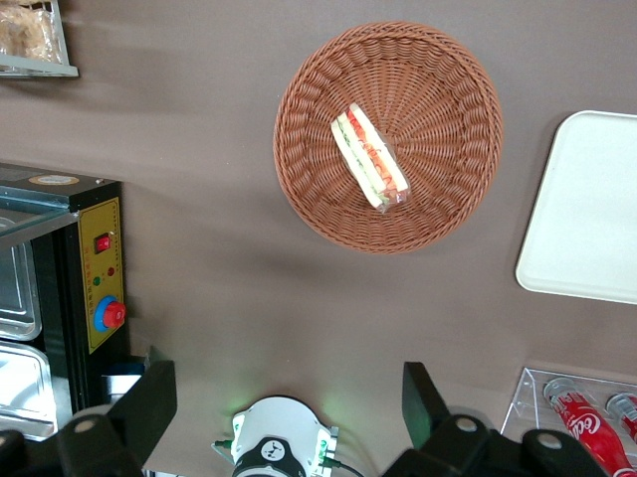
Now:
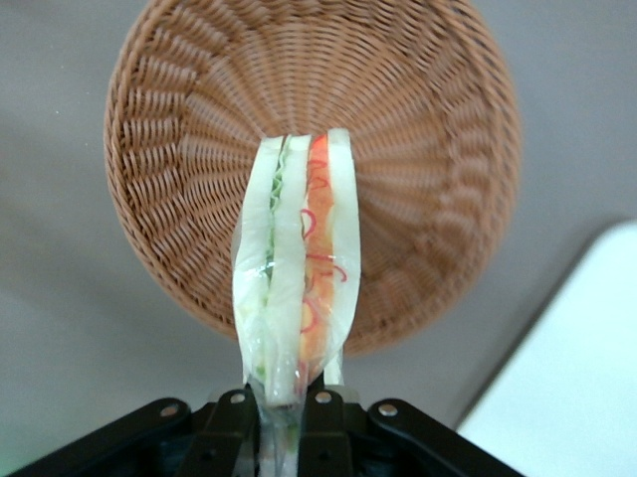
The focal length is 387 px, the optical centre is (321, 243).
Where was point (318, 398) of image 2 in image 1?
on the gripper
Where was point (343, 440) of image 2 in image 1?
on the gripper
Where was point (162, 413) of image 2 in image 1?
on the gripper
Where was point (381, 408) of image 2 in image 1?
on the gripper
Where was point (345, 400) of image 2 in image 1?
on the gripper
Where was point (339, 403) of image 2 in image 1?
on the gripper
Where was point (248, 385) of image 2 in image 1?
on the gripper
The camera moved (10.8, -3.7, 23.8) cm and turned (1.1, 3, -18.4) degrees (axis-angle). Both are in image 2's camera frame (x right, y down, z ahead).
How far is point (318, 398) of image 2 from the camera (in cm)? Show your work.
In image 1: it moves with the camera, so can't triangulate
Depth ≈ 11.6 cm
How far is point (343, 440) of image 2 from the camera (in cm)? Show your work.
In image 1: it moves with the camera, so can't triangulate
Depth ≈ 9.1 cm
